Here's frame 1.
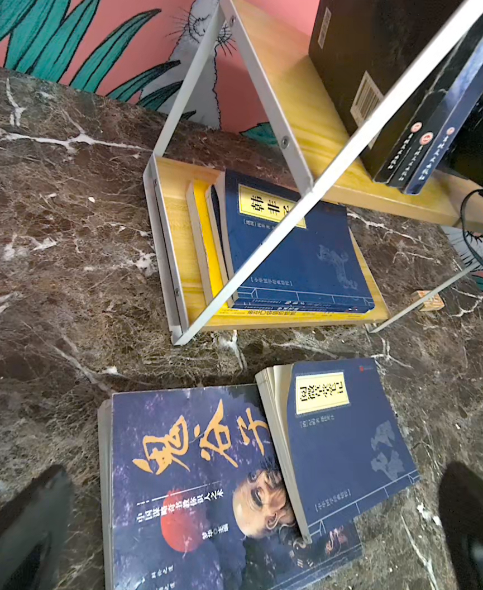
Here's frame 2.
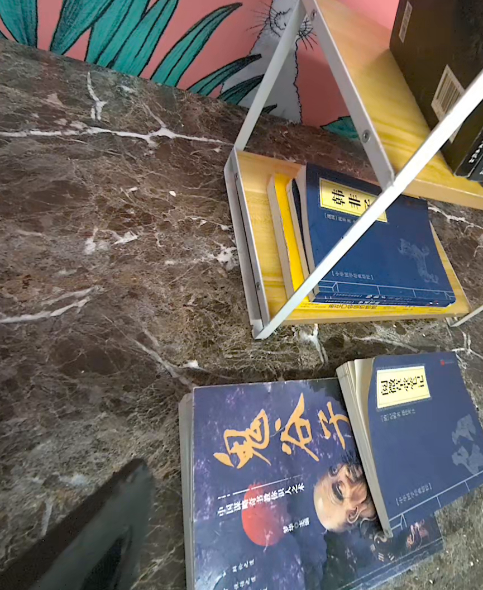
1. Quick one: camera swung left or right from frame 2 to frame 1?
Right
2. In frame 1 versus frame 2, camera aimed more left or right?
Right
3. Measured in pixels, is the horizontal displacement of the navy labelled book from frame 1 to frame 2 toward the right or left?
Right
